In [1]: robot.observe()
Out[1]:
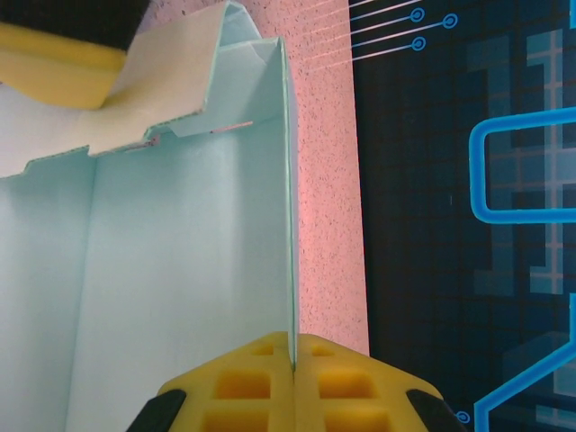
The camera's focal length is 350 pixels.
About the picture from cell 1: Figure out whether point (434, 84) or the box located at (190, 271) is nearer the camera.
the box located at (190, 271)

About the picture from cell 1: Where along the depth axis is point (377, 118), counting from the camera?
about 19.9 in

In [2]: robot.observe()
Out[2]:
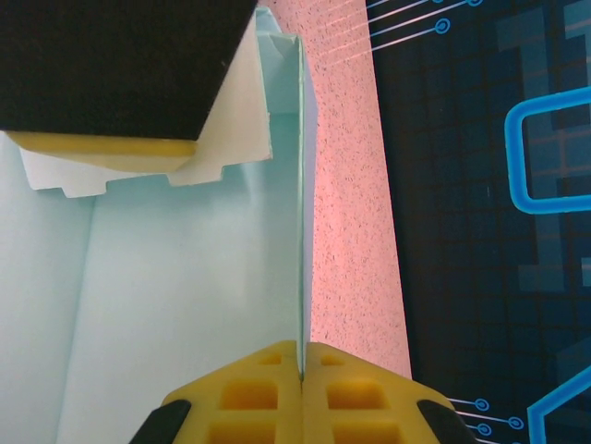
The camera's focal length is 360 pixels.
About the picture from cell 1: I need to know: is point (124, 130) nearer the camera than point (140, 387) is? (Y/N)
Y

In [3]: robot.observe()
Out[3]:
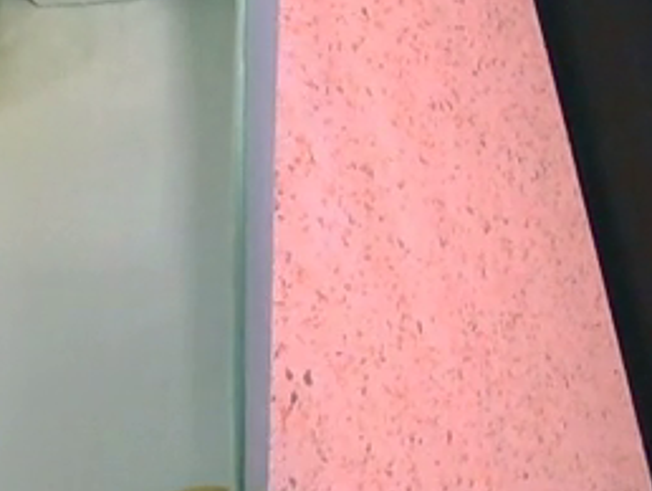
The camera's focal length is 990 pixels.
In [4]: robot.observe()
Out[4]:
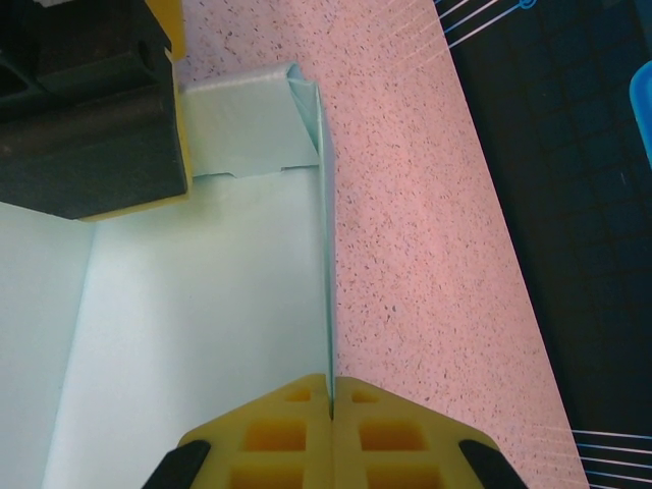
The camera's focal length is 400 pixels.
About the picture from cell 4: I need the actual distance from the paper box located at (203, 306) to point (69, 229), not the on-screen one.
about 2.4 in

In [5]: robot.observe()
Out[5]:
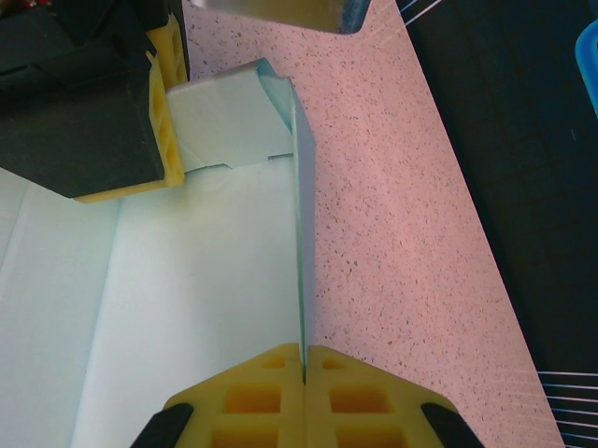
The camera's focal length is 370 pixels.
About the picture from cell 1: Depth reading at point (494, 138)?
about 17.3 in

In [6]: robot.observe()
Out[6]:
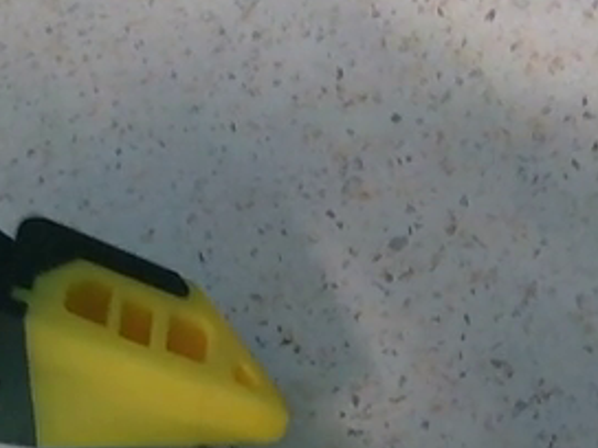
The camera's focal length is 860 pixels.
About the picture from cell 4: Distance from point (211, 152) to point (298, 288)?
about 2.3 in

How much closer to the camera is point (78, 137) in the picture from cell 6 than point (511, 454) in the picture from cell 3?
3.9 in

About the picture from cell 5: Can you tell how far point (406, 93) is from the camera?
about 16.5 in

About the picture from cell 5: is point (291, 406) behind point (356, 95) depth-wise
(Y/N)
N

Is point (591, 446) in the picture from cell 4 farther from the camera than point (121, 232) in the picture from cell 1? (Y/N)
Y

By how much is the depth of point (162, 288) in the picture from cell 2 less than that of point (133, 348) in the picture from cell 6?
1.5 in

